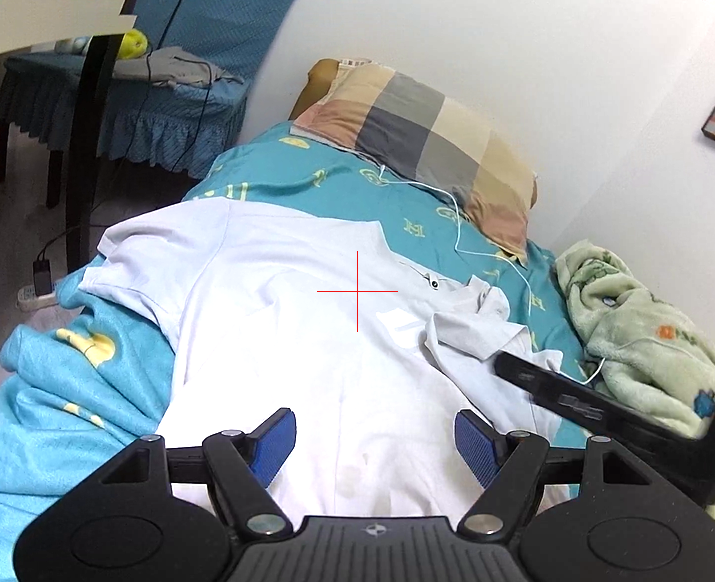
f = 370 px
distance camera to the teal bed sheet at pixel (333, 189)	0.639 metres
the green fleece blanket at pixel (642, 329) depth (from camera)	0.538 metres
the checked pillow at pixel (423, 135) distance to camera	0.934 metres
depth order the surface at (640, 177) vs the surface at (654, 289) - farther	the surface at (640, 177)
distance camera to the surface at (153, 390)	0.217 metres
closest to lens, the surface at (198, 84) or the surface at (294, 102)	the surface at (198, 84)
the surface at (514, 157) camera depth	1.057 metres
